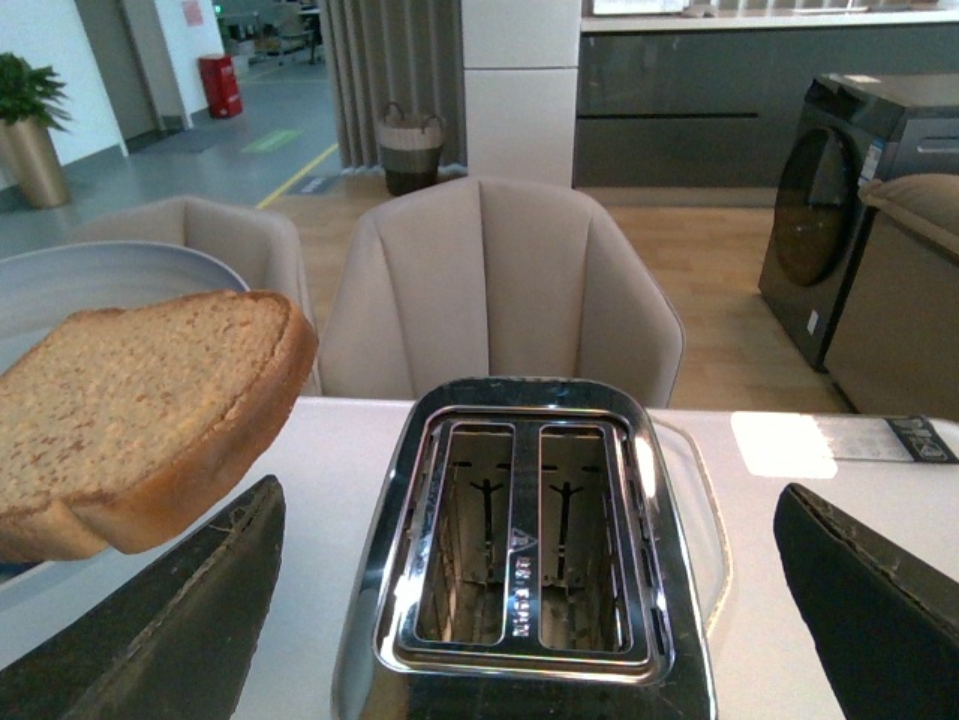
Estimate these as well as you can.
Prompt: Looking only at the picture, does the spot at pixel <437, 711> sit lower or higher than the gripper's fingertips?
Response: lower

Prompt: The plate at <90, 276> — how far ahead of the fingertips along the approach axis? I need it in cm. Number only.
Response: 20.4

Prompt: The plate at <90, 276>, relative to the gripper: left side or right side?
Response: left

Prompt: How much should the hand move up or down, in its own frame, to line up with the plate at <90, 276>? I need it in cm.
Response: 4.0 down

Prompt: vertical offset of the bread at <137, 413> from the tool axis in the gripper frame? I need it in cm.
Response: 4.0 down

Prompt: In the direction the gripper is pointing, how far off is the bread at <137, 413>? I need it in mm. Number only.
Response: 84

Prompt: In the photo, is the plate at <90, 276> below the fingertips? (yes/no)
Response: no

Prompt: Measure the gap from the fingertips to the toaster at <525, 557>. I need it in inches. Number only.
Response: 7.4

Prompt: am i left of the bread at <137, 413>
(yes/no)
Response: no

